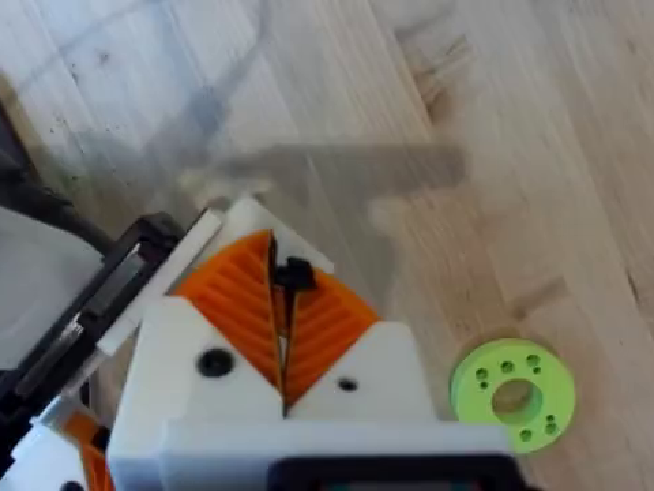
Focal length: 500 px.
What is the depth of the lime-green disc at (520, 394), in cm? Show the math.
Actual span ≈ 9.3 cm
Opposite edges: (462, 362), (569, 422)
Span in the image = √((569 − 462)² + (422 − 362)²) = 123 px
Distance = focal length × actual span / span in the image = 500 × 9.3 / 123 = 37.8 cm
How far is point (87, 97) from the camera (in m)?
0.376
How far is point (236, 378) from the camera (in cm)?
13.2
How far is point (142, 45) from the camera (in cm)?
36.8
